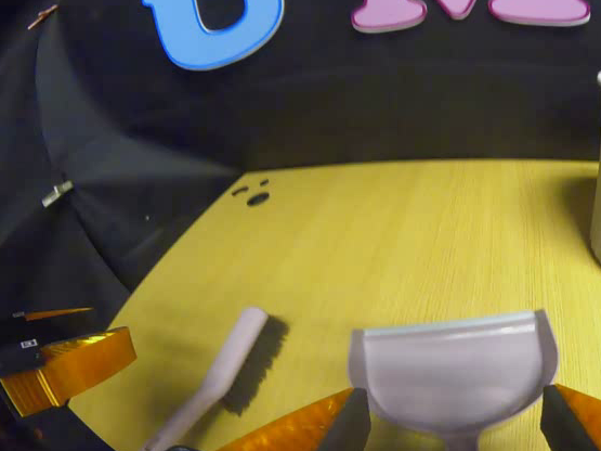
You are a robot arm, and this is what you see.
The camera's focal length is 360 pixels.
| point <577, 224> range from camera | 36.7 centimetres |
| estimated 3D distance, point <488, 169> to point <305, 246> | 36.4 centimetres |
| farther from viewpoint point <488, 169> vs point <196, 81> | point <196, 81> |
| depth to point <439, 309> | 35.1 centimetres |
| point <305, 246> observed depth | 53.9 centimetres |
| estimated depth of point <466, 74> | 45.9 centimetres |
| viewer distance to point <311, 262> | 50.0 centimetres |
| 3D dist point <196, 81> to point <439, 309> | 69.1 centimetres |
